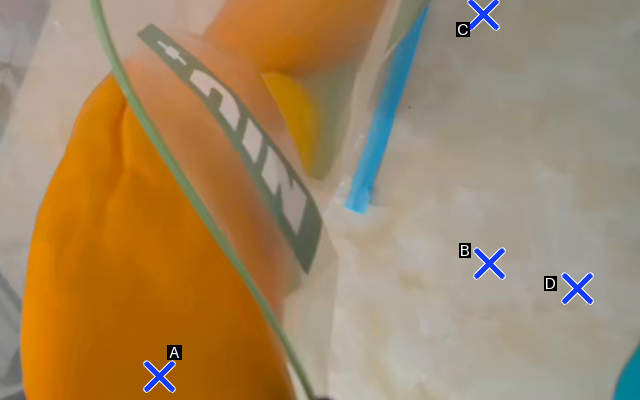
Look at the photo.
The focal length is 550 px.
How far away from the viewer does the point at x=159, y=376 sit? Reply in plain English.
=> Roughly 3.9 in.
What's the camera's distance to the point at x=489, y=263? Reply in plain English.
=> Approximately 13.3 in.
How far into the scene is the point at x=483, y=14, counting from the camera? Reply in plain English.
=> Around 13.5 in.
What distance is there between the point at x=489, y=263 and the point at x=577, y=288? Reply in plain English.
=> Estimated: 1.5 in.
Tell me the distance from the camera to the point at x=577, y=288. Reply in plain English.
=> That's 12.6 in.
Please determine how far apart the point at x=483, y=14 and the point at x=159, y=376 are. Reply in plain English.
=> Around 11.8 in.
